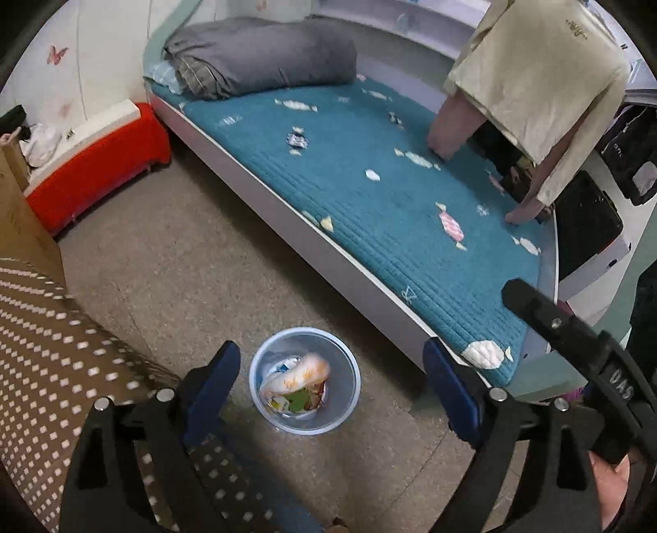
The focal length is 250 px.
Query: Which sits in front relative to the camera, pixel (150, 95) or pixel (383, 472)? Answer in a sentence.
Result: Between pixel (383, 472) and pixel (150, 95), the nearer to the camera turns out to be pixel (383, 472).
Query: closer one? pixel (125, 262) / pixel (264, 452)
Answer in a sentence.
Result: Of the two, pixel (125, 262) and pixel (264, 452), the one nearest the camera is pixel (264, 452).
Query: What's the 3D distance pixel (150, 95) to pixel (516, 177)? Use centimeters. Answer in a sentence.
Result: The estimated distance from pixel (516, 177) to pixel (150, 95) is 184.6 cm.
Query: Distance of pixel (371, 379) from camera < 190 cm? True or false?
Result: True.
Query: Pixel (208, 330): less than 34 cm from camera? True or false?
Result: False.
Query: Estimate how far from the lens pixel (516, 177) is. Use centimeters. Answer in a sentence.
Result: The distance between the lens and pixel (516, 177) is 81.8 cm.
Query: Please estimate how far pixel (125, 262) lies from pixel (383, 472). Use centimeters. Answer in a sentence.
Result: Pixel (125, 262) and pixel (383, 472) sit about 125.5 cm from each other.
